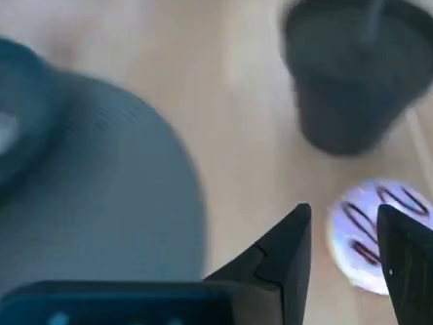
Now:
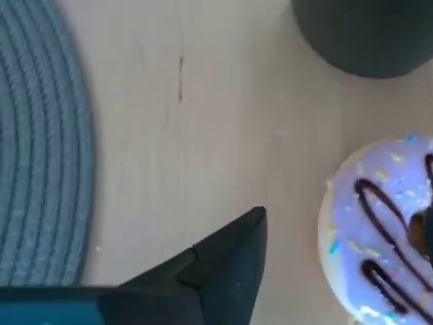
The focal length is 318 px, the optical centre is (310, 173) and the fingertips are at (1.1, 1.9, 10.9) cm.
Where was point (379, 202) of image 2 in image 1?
[357, 213]
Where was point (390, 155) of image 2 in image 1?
[360, 190]
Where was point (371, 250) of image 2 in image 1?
[354, 235]
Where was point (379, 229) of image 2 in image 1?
[358, 226]
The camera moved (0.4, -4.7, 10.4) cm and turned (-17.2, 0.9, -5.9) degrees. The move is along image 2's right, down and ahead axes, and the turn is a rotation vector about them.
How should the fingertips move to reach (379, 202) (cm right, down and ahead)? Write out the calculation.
Same point in image 1: (357, 213)
Lens distortion: small
Corrected for the turn = (357, 213) rotated by (17.2, -0.9, 5.9) degrees = (353, 121)
Shift in y = 121 − 202 = -81 px
Pixels from centre = 121 − 173 = -52 px
Depth = (focal length × move down − pixels from centre × move ahead) ÷ shift = (318 × (-4.7) − (-52) × 10.4) ÷ (-81) = (-1494.6 − (-540.8)) ÷ (-81) = -953.8 ÷ (-81) = 11.8 cm
Right of the camera = (x − centre x) × depth ÷ focal length = (379 − 310) × 11.8 ÷ 318 = 2.6 cm
Down from the camera = (y − centre y) × depth ÷ focal length = (202 − 173) × 11.8 ÷ 318 = 1.1 cm
Offset = (right, down, depth) − fingertips = (2.6, 1.1, 11.8) − (1.1, 1.9, 10.9) = (1.5, -0.8, 0.9) cm
Between the fingers? maybe
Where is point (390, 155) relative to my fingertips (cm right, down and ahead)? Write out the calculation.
Same point in image 1: (360, 190)
Lens distortion: small
Corrected for the turn = (360, 190) rotated by (17.2, -0.9, 5.9) degrees = (359, 98)
Shift in y = 98 − 155 = -57 px
Pixels from centre = 98 − 173 = -75 px
Depth = (focal length × move down − pixels from centre × move ahead) ÷ shift = (318 × (-4.7) − (-75) × 10.4) ÷ (-57) = (-1494.6 − (-780)) ÷ (-57) = -714.6 ÷ (-57) = 12.5 cm
Right of the camera = (x − centre x) × depth ÷ focal length = (390 − 310) × 12.5 ÷ 318 = 3.1 cm
Down from the camera = (y − centre y) × depth ÷ focal length = (155 − 173) × 12.5 ÷ 318 = -0.7 cm
Offset = (right, down, depth) − fingertips = (3.1, -0.7, 12.5) − (1.1, 1.9, 10.9) = (2.0, -2.6, 1.6) cm
Between the fingers? no
